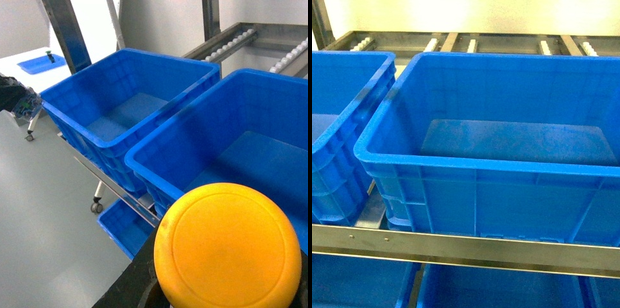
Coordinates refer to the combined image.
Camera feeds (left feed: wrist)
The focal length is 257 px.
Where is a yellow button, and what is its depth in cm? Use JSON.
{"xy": [228, 247], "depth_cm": 6.5}
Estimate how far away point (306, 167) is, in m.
0.512
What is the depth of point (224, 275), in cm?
6.2
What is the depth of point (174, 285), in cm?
6.1
